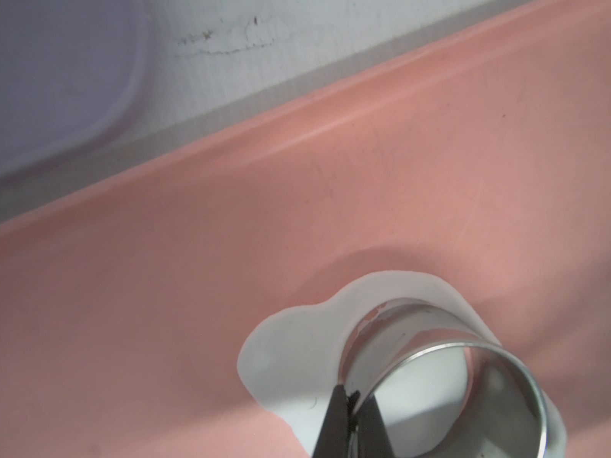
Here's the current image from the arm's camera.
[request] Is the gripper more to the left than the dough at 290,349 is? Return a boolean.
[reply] False
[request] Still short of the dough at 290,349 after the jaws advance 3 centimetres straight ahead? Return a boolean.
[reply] False
